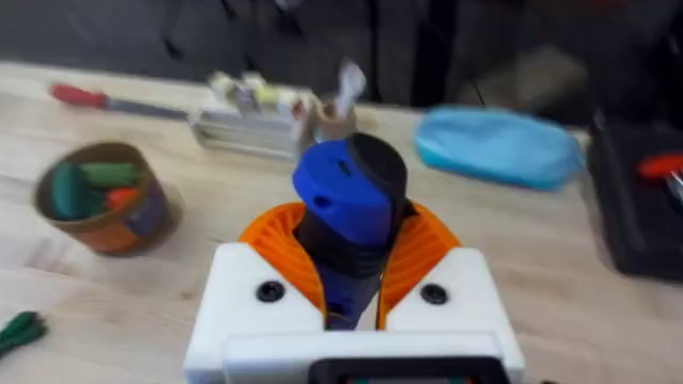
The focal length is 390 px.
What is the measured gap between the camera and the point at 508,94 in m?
1.785

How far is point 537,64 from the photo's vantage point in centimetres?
190.5

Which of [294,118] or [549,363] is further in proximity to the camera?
[294,118]

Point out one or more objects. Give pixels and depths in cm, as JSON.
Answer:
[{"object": "round terracotta-orange pot", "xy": [98, 200], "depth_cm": 51.7}]

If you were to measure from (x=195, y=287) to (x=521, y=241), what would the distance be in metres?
0.443

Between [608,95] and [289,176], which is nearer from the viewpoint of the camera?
[289,176]

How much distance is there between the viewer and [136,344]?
0.468 m

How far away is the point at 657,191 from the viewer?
0.508 m

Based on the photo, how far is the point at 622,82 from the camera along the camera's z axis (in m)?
1.975

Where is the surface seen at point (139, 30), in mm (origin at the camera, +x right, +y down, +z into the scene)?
(-1383, -1047, 2607)

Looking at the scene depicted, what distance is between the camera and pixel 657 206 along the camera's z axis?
1.623 feet

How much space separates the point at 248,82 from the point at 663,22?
2183 millimetres

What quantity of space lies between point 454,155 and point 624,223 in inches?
9.17

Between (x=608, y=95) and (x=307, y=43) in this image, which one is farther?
(x=307, y=43)

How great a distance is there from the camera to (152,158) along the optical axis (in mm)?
653

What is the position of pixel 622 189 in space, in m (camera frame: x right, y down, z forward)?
(0.366, 0.004, 0.515)

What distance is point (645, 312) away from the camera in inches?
18.71

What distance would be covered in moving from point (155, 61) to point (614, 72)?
2.584m
